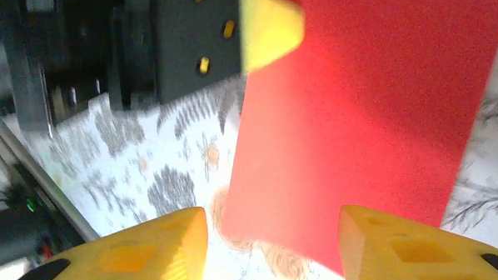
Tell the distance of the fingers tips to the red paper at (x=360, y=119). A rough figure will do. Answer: 0.08 m
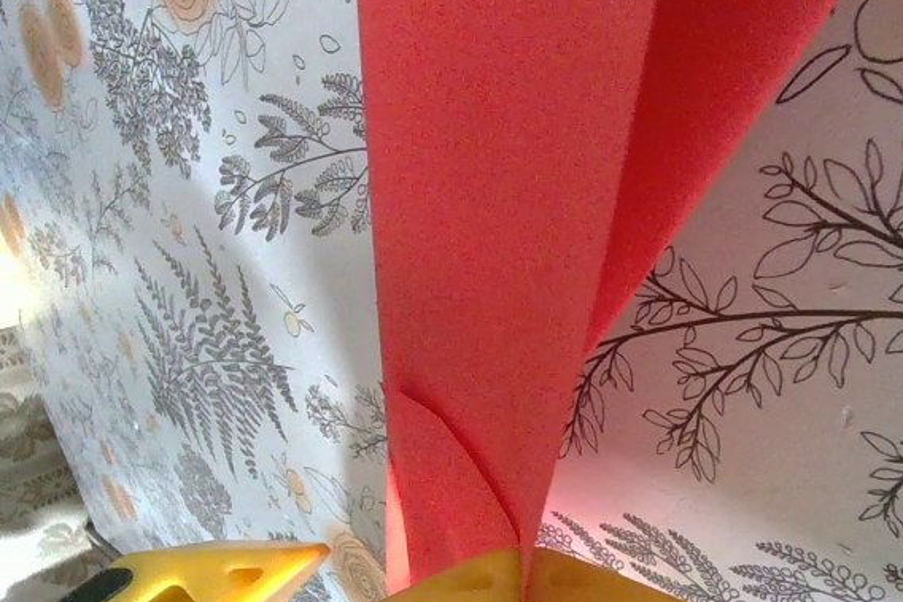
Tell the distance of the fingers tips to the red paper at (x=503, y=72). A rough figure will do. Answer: 0.08 m
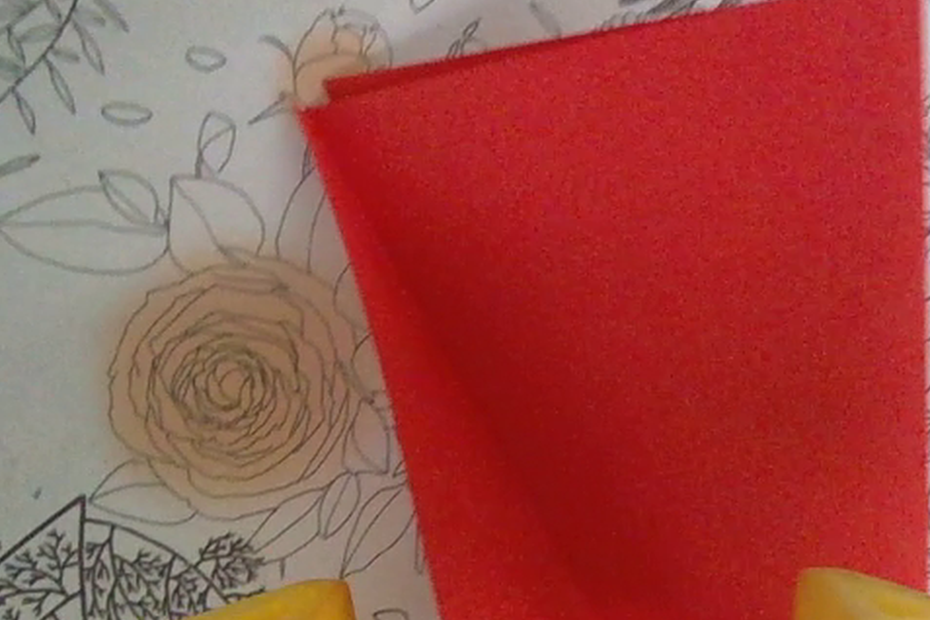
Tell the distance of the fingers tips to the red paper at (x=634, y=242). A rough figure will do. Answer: 0.06 m
